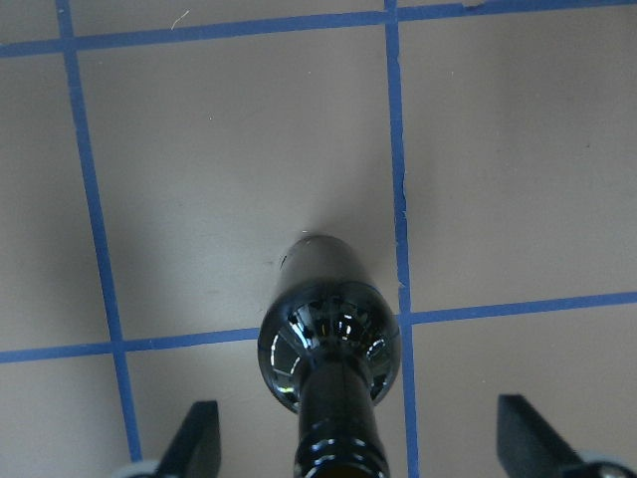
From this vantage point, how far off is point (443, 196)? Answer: 14.6 inches
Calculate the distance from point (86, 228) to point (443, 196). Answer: 11.3 inches
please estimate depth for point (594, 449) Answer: 16.3 inches
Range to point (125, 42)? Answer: 13.4 inches
